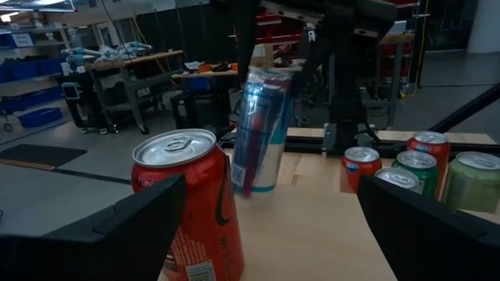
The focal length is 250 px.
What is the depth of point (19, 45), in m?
3.929
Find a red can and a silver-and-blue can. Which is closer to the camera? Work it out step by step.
Red can: at (181, 151), depth ~ 15.9 cm
Silver-and-blue can: at (266, 104), depth ~ 23.9 cm
Depths: 15.9 < 23.9
Answer: red can
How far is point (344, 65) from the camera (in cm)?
57.3
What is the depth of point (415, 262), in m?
0.076
